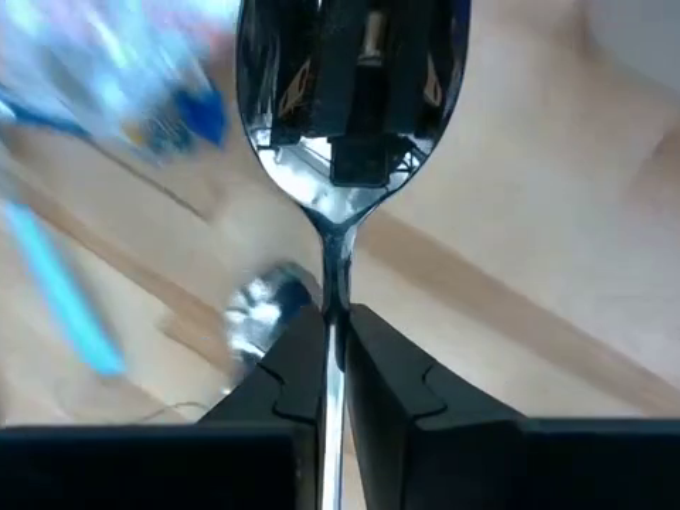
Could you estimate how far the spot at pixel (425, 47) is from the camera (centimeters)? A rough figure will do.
9 cm.

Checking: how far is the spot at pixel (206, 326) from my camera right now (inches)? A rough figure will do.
8 in.

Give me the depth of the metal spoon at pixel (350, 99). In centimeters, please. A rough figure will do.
9 cm.

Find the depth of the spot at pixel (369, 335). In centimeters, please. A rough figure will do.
9 cm.

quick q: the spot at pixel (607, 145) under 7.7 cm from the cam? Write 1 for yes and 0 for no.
0

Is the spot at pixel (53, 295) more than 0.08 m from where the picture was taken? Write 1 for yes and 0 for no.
1

